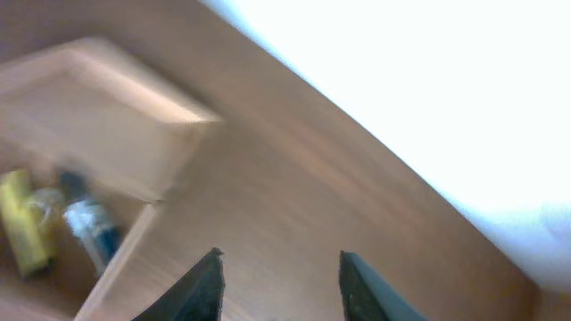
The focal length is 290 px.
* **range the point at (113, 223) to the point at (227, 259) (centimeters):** 16.9
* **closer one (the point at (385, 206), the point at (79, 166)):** point at (79, 166)
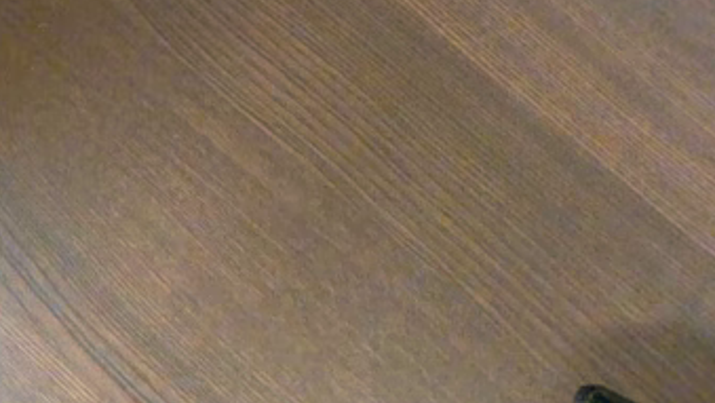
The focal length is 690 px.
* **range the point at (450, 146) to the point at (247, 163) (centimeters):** 11.4
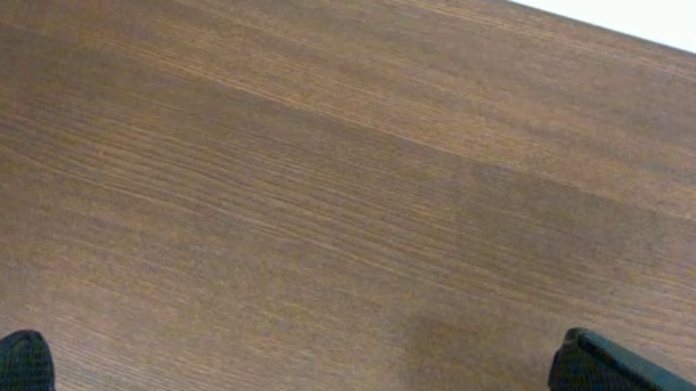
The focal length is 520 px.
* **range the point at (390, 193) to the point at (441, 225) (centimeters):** 4.6
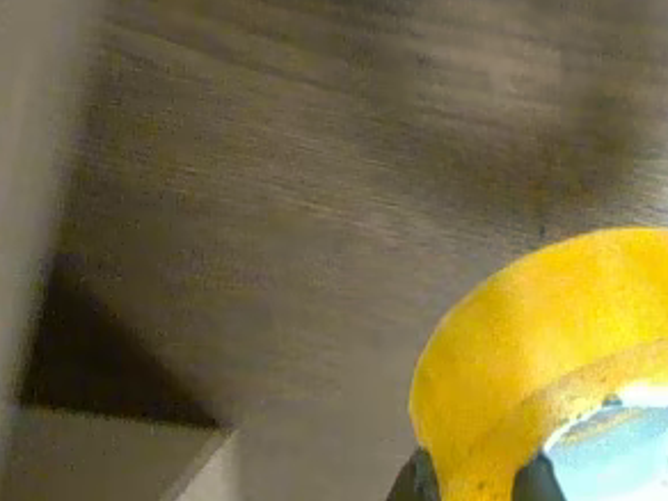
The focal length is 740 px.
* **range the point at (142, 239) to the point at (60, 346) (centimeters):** 4.1
